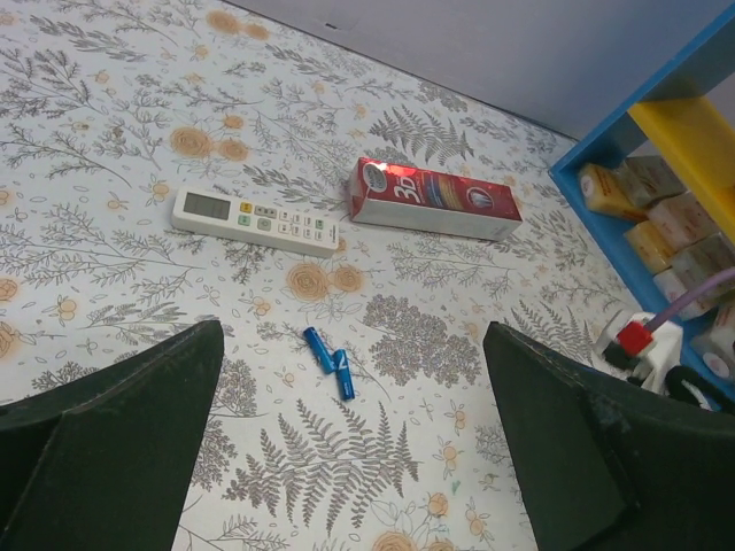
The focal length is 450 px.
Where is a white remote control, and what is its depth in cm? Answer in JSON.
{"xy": [204, 212], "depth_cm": 39.0}
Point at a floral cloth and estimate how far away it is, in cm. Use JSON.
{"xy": [136, 100], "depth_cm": 44.0}
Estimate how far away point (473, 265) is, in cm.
51.1
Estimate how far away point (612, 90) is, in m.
0.689
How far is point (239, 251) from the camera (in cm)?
40.7
